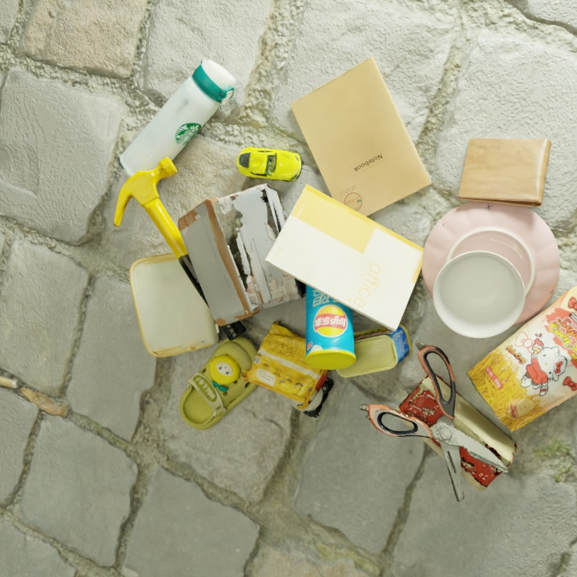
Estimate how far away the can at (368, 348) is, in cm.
109.1
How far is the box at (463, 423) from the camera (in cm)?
105.8
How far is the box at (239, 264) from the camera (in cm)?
109.0
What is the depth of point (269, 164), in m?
1.120
